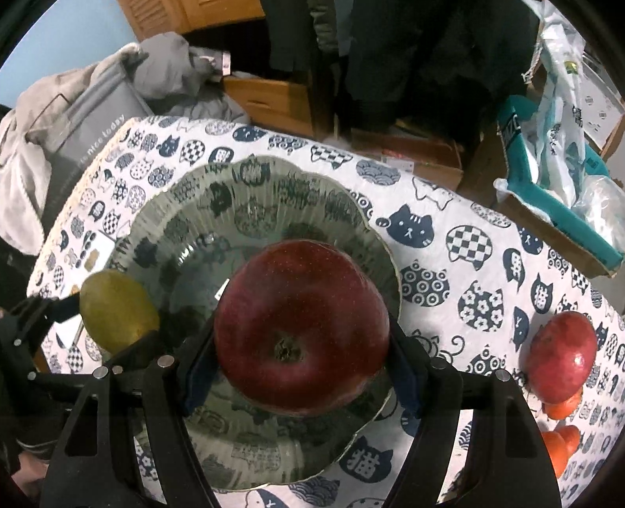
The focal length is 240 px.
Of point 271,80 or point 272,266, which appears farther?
point 271,80

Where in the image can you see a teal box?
(557, 210)

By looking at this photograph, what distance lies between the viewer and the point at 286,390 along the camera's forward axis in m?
0.070

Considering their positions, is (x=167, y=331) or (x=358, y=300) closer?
(x=358, y=300)

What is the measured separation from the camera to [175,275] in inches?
8.32

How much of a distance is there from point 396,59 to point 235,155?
0.932 ft

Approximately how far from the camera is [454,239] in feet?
0.560

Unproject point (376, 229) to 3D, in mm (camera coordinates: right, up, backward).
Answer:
(52, 20, -192)

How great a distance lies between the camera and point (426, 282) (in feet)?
0.540

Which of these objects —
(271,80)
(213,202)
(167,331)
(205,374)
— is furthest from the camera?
(271,80)

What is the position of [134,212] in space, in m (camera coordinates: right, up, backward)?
(-0.224, 0.053, -0.245)

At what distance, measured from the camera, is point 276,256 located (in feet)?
0.284

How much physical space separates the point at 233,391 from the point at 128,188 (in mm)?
291

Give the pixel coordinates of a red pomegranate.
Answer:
[561,356]

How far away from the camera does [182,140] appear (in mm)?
258

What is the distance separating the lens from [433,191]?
187 mm

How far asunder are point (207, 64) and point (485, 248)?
0.762 meters

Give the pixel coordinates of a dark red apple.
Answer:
[301,324]

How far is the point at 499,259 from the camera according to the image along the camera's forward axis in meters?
0.151

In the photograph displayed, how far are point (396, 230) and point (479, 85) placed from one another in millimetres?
354
